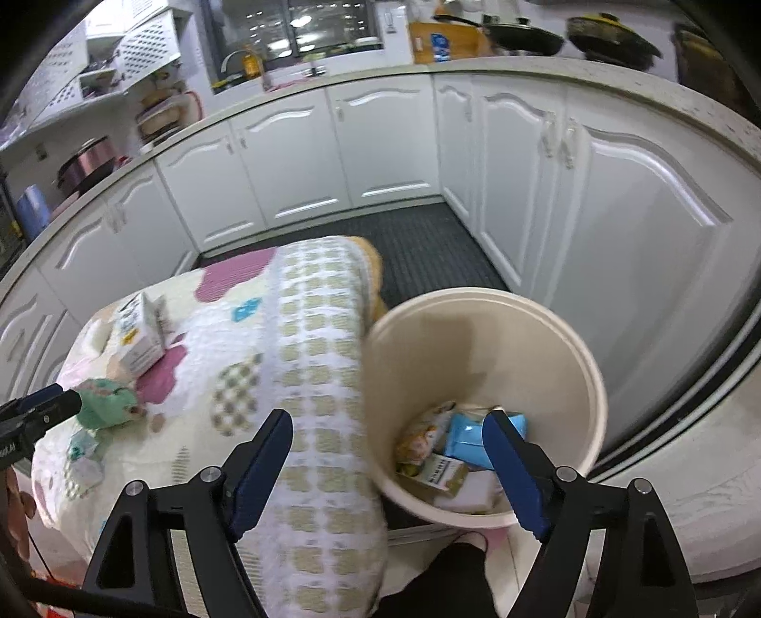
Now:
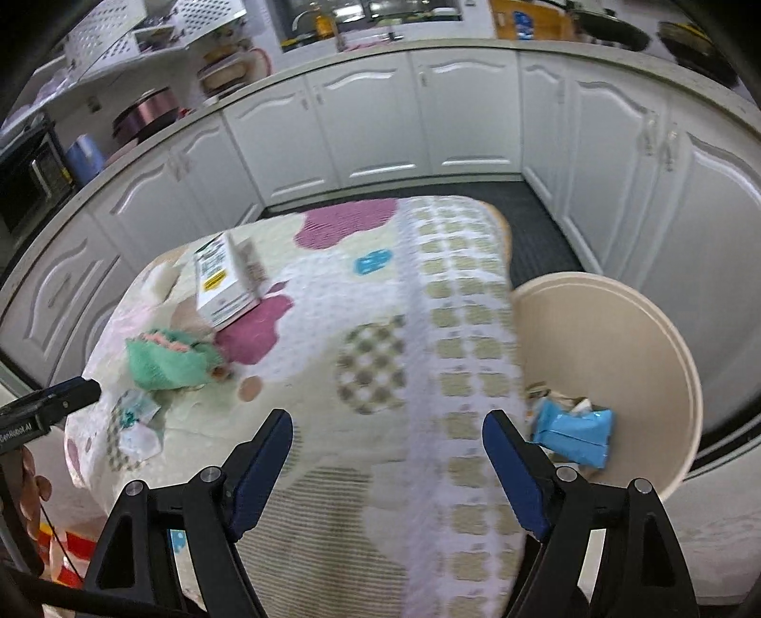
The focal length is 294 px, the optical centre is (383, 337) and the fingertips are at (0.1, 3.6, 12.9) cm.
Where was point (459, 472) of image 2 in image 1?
[292, 479]
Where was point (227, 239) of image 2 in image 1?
[142, 298]
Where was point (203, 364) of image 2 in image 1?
[122, 405]
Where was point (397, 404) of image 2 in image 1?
[250, 426]
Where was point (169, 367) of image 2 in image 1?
[100, 409]
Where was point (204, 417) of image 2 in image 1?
[129, 448]
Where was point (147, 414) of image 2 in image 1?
[89, 448]
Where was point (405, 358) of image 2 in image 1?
[258, 389]
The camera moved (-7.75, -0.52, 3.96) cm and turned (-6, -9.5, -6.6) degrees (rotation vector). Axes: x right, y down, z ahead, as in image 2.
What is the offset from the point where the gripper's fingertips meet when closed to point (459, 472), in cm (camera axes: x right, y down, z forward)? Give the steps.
In image 1: (292, 479)
Lens distortion: too large to triangulate
Estimated depth ≈ 13.8 cm
Right of the camera ≈ 4.0 cm
Down from the camera ≈ 7.0 cm
From the fingertips = (right, down, depth) − fingertips = (4.0, 7.0, 13.8) − (0.1, 3.6, 12.9) = (3.9, 3.4, 0.9) cm
Between the fingers? no
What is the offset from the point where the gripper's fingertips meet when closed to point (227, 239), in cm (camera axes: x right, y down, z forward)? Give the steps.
In image 1: (142, 298)
Lens distortion: too large to triangulate
Estimated depth ≈ 26.9 cm
Right of the camera ≈ -16.6 cm
Down from the camera ≈ -10.5 cm
From the fingertips = (right, down, depth) − fingertips = (-16.6, -10.5, 26.9) − (0.1, 3.6, 12.9) = (-16.7, -14.1, 14.0) cm
Between the fingers? no
